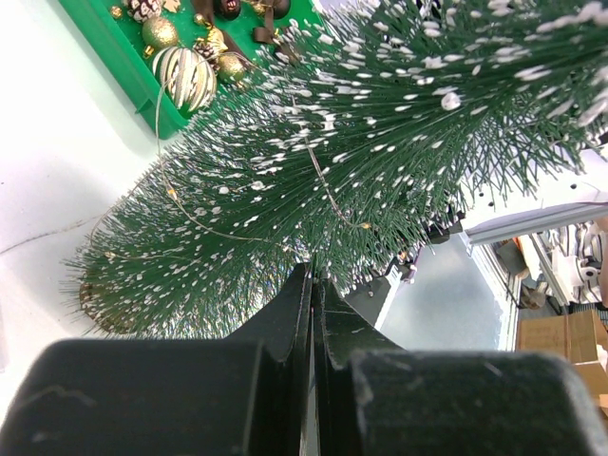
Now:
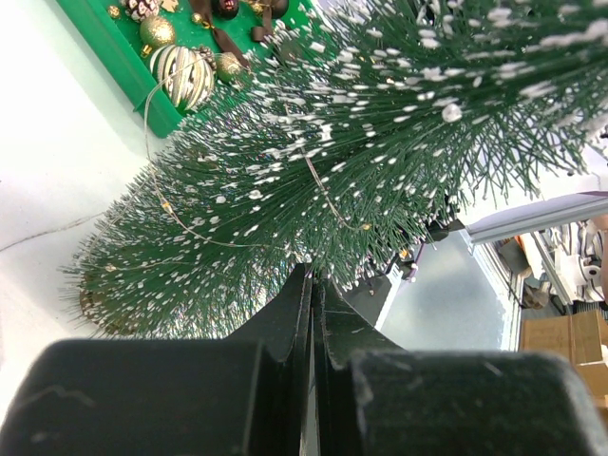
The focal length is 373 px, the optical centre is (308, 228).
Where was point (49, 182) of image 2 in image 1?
[52, 184]
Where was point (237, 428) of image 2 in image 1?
on the gripper
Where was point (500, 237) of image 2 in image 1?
[498, 238]
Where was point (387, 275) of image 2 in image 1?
[386, 277]
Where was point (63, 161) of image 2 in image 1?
[65, 162]
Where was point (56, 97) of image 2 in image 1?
[58, 98]
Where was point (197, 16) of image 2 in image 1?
[199, 17]
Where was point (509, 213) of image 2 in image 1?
[508, 216]
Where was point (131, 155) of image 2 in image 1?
[133, 156]
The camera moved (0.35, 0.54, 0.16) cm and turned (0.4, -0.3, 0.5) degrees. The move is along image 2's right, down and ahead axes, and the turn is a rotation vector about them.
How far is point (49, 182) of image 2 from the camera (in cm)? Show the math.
Same point in image 1: (52, 184)
Lens distortion: small
Without the rotation = (52, 184) rotated by (-0.4, 0.3, -0.5) degrees = (55, 189)
Disparity in y = 189 − 182 = 7 px, too small to triangulate
Depth by eye ≈ 32.4 cm
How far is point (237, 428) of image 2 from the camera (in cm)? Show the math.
Same point in image 1: it moves with the camera, so can't triangulate
Depth by eye ≈ 3.0 cm
